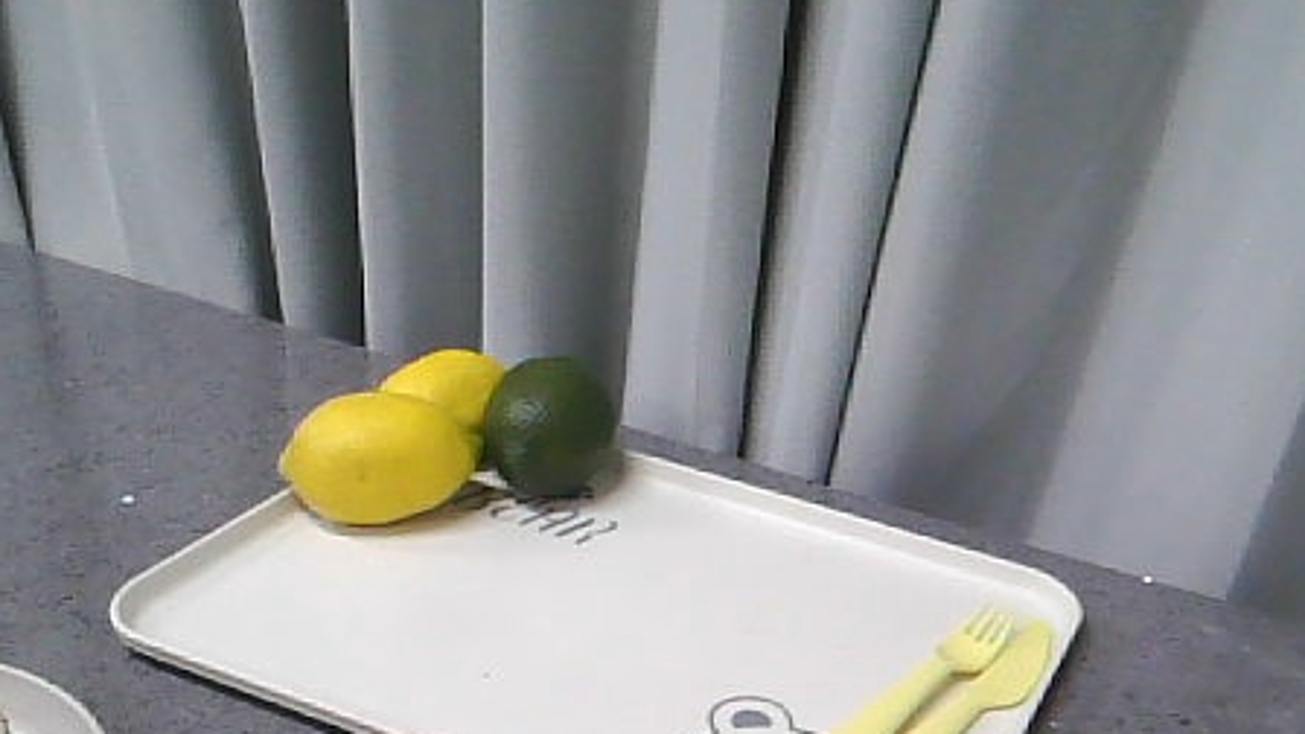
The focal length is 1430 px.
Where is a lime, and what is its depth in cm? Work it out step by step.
Position in the image: (552, 420)
Opposite edges: (501, 474), (595, 380)
Size in pixels = sqrt((595 - 501)**2 + (474 - 380)**2) = 133 px
Actual size ~ 6.9 cm
Depth = focal length * actual size / size in pixels = 1430 * 6.9 / 133 = 74.2 cm
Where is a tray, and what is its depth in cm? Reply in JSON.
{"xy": [636, 653], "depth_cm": 62.8}
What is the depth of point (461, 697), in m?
0.590
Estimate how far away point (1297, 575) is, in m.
0.738
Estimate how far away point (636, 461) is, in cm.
77.1
